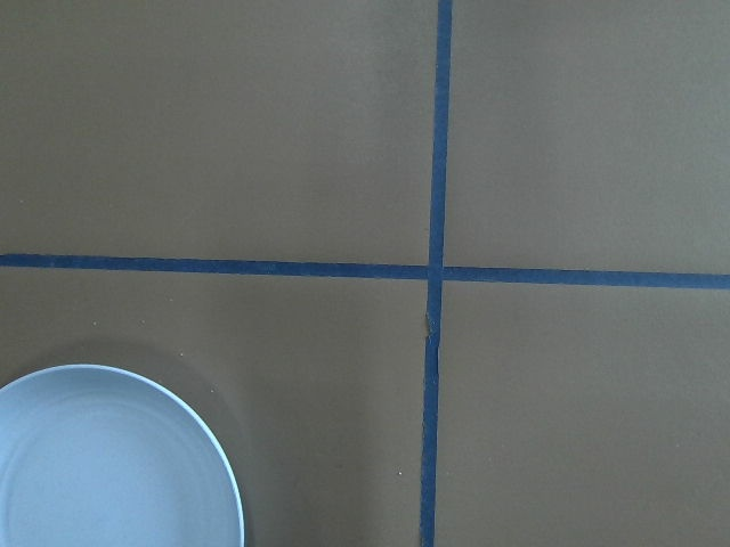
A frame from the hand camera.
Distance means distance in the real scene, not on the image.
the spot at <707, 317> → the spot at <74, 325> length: 45.5 centimeters
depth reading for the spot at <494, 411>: 36.8 centimeters
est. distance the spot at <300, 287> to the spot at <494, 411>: 16.3 centimeters
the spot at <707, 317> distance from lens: 36.0 centimeters
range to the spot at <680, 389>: 35.9 centimeters
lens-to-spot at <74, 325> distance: 39.8 centimeters
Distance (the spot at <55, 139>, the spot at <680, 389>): 49.2 centimeters
